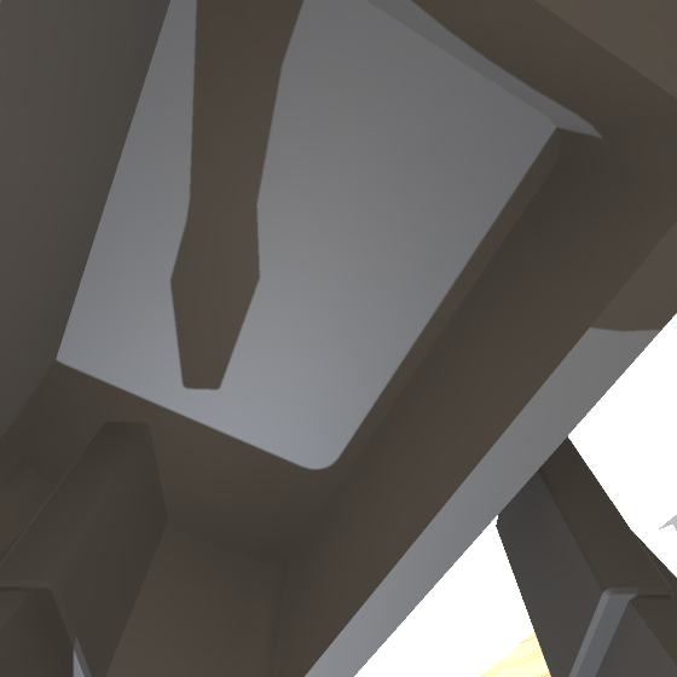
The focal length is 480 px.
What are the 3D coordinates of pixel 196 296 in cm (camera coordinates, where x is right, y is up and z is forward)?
(-2.8, 0.8, 9.4)

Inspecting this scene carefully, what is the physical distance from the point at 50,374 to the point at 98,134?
54 millimetres

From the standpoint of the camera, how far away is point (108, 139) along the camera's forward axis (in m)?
0.08

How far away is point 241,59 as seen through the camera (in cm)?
7.7

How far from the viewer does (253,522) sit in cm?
11.8

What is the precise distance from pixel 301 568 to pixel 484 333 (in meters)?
0.07

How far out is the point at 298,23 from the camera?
2.95 inches

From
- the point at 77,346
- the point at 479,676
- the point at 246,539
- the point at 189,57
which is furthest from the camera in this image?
the point at 479,676

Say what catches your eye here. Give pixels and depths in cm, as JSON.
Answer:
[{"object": "tray", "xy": [322, 285], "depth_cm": 9.3}]

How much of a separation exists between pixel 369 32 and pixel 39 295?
0.07m

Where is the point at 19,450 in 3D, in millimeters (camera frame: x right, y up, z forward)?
(-70, -25, 105)

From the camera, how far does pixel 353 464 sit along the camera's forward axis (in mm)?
109

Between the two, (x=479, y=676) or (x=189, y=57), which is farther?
(x=479, y=676)

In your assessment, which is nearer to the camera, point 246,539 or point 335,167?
point 335,167

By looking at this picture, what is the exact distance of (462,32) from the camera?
62mm

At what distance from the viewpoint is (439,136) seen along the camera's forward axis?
8.1 cm

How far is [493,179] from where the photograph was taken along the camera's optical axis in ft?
0.28

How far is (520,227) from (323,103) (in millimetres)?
40
